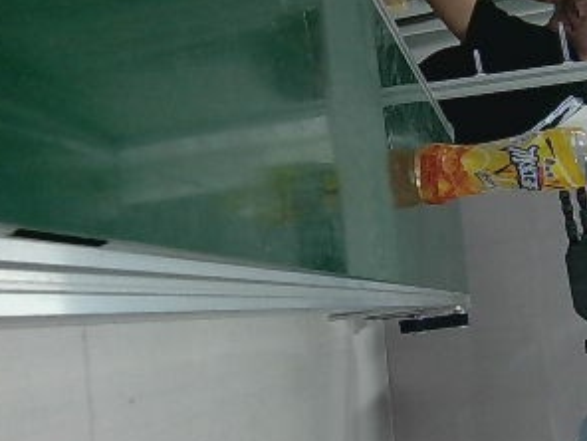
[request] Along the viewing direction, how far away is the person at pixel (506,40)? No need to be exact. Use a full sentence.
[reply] In this image, the depth of the person at pixel (506,40) is roughly 196 centimeters.
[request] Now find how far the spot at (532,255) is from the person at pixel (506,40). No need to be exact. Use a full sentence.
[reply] Between the person at pixel (506,40) and the spot at (532,255), the distance is 53 centimeters.
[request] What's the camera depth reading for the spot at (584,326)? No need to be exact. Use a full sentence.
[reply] From the lens, the spot at (584,326) is about 167 centimeters away.
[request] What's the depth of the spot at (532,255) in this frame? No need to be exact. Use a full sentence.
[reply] The spot at (532,255) has a depth from the camera of 170 centimeters.
